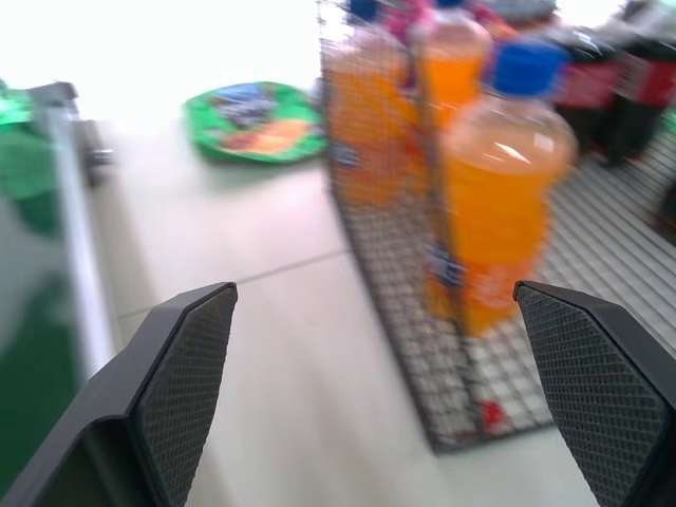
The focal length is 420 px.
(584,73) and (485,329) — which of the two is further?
(584,73)

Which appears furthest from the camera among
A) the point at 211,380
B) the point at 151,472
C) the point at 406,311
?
the point at 406,311

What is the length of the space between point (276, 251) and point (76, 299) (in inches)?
5.85

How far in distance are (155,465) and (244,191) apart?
352mm

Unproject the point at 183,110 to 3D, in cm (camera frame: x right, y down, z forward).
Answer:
(-17.9, -17.0, 48.8)

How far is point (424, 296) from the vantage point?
29.1 centimetres

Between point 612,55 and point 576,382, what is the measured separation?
336 mm

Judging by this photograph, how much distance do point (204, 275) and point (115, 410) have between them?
268 mm

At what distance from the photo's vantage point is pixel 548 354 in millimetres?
89

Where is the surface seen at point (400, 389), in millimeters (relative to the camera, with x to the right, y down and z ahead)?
(37, 77, 240)

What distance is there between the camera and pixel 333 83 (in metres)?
0.311

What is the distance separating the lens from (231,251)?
0.333m

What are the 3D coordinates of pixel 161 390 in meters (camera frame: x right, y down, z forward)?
(-0.027, 0.021, 0.064)

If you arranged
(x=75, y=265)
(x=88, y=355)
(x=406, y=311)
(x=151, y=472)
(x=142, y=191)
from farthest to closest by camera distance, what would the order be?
(x=142, y=191), (x=406, y=311), (x=75, y=265), (x=88, y=355), (x=151, y=472)

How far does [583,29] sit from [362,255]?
0.248 meters

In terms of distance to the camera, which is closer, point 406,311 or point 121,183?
point 406,311

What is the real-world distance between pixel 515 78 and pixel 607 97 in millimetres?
231

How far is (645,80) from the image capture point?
1.052 ft

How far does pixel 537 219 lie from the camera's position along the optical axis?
7.90 inches

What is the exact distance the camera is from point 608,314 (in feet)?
0.246

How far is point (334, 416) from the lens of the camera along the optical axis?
229mm

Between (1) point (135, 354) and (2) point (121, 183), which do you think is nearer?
(1) point (135, 354)

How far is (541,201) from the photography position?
0.197 m
